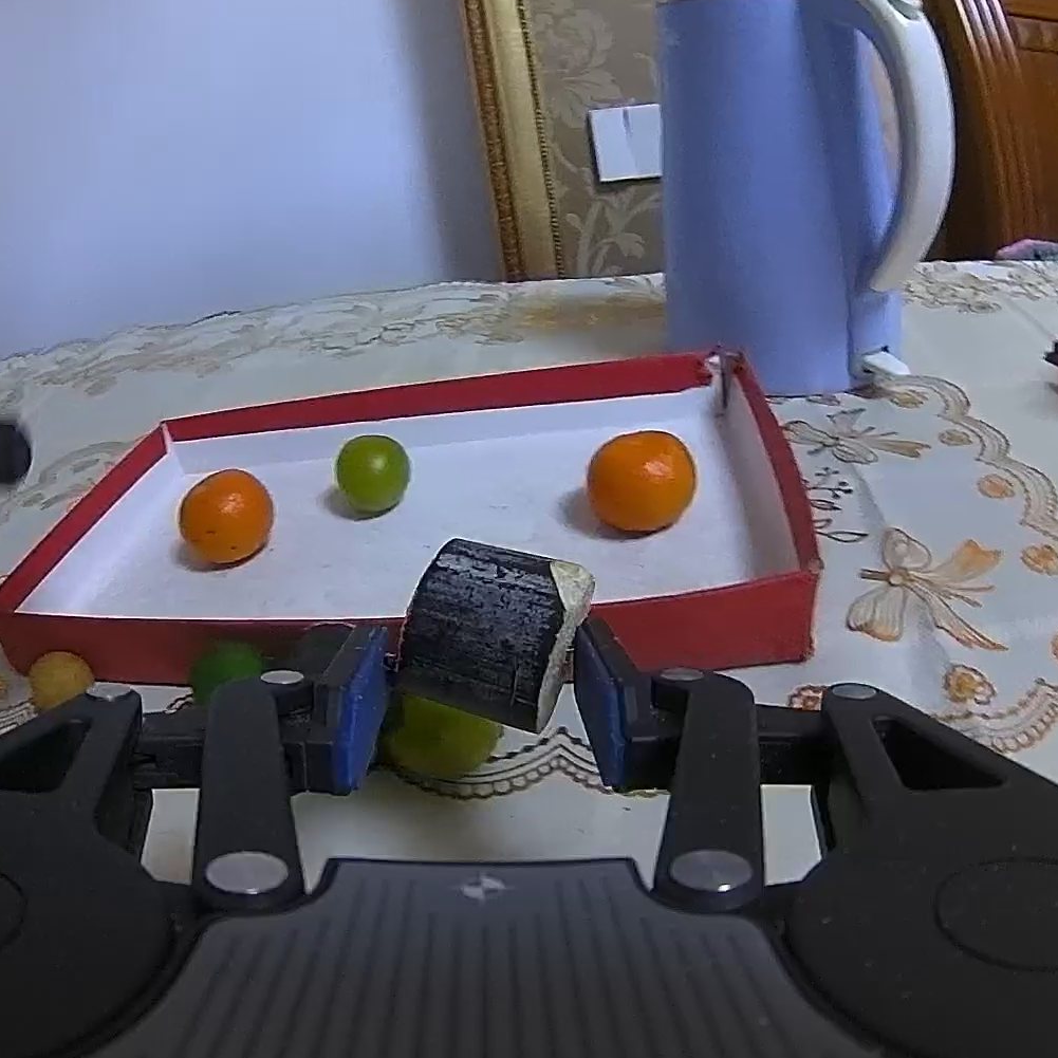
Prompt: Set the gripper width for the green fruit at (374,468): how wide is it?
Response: 3.3cm

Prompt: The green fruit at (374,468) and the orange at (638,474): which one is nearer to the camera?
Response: The orange

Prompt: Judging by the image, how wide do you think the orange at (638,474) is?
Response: 4.3cm

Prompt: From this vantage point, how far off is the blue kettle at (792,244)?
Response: 38.0cm

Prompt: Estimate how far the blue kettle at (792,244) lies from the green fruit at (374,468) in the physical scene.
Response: 24.0cm

